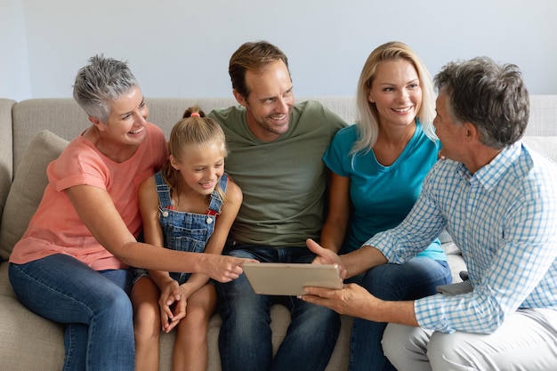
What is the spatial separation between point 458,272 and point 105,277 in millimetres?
1155

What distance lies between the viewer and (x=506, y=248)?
1727 millimetres

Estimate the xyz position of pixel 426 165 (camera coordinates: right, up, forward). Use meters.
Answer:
(0.47, 0.06, 2.27)

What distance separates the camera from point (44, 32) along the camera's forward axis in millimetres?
3156

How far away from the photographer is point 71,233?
2266 millimetres

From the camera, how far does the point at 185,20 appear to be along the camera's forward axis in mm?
3096

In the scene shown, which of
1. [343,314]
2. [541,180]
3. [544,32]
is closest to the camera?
[541,180]

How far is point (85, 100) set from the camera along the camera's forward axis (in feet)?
7.06

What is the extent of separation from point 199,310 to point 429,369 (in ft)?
2.22

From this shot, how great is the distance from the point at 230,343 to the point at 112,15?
5.59 ft

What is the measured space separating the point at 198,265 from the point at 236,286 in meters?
0.16

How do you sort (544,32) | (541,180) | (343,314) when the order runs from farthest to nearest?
(544,32), (343,314), (541,180)

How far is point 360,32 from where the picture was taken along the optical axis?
3076 millimetres

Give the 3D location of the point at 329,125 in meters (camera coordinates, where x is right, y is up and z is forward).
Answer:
(0.17, 0.20, 2.40)

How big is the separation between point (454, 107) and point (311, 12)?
4.58 ft

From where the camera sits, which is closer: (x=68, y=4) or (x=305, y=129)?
(x=305, y=129)

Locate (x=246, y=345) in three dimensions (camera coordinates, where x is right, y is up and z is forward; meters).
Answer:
(-0.09, -0.45, 2.01)

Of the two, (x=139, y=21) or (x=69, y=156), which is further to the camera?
(x=139, y=21)

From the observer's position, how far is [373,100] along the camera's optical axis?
2.25 meters

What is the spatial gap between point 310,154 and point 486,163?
2.19 ft

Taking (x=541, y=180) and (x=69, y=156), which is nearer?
(x=541, y=180)

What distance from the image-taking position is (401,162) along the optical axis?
89.2 inches

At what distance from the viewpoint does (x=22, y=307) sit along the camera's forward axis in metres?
2.16
